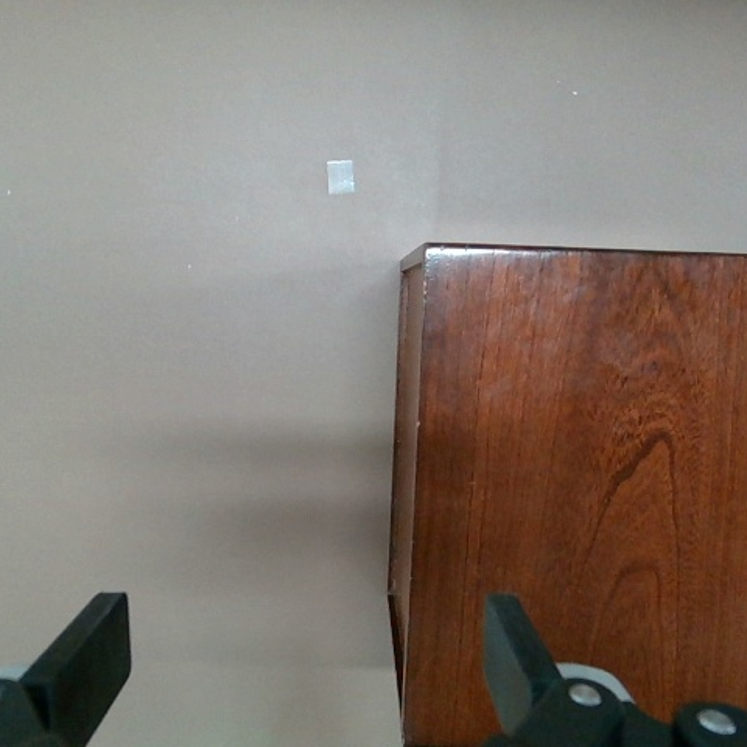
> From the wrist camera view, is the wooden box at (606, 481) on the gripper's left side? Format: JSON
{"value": false}
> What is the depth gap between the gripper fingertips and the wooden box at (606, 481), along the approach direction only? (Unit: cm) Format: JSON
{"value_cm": 22.2}
